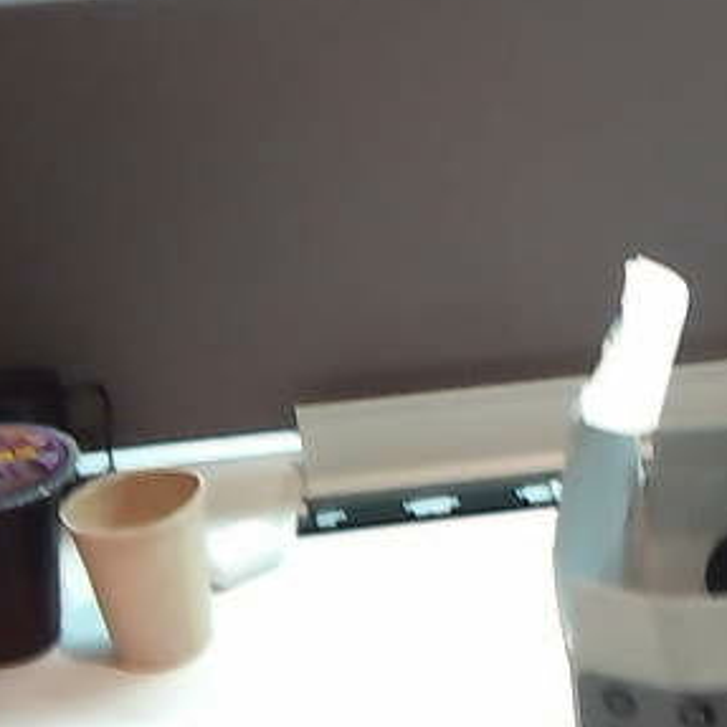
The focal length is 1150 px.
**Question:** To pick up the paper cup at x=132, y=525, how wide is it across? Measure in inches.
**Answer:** A grasp on the paper cup at x=132, y=525 requires a jaw opening of about 2.3 inches.

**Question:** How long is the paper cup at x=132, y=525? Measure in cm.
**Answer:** The length of the paper cup at x=132, y=525 is about 10.5 centimetres.

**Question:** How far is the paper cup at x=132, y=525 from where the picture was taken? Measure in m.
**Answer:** Relative to the camera, the paper cup at x=132, y=525 sits at a depth of 0.645 metres.

